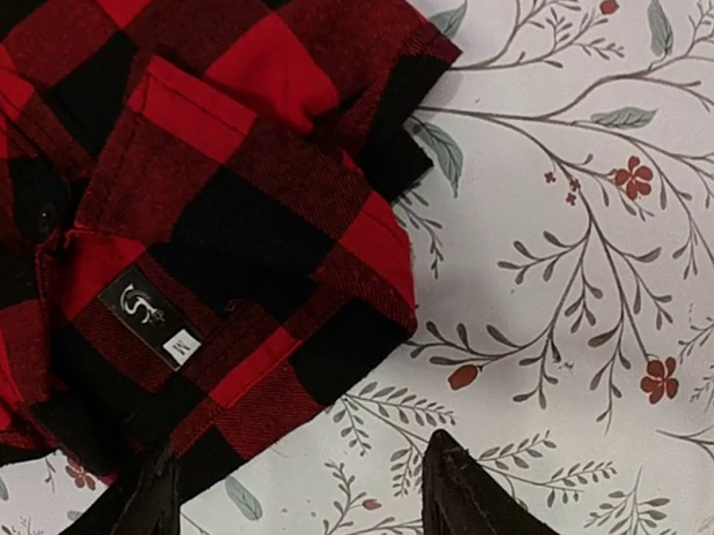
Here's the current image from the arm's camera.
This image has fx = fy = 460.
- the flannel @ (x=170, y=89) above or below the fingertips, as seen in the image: above
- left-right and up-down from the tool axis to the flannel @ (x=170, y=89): 38 millimetres to the left and 67 millimetres up
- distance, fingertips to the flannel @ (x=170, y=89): 105 millimetres
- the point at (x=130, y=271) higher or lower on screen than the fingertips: higher
